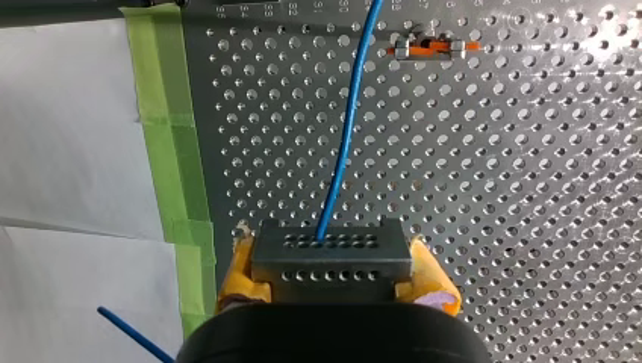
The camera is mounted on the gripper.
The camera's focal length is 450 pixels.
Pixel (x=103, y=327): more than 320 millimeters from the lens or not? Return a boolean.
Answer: True
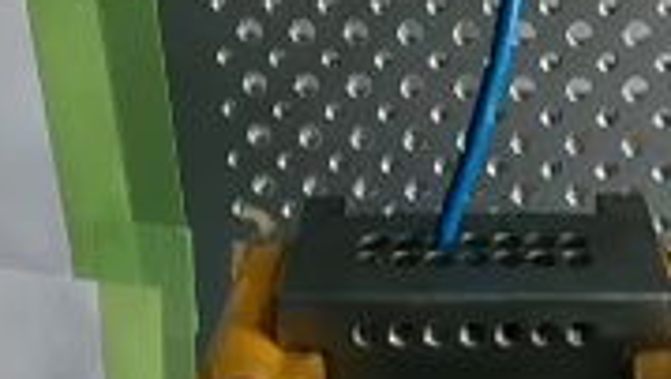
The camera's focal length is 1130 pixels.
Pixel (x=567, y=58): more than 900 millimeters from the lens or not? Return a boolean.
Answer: False
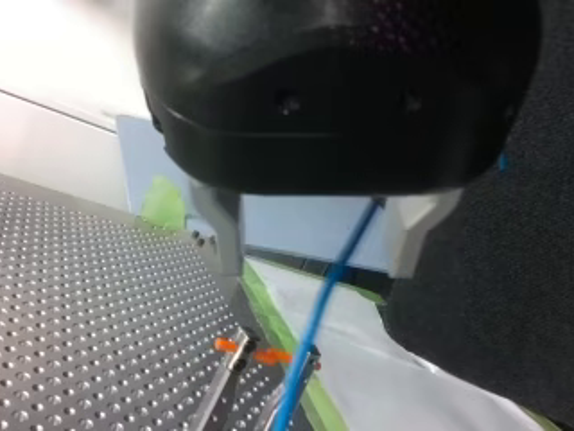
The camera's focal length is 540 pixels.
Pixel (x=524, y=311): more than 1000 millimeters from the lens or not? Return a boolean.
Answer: False
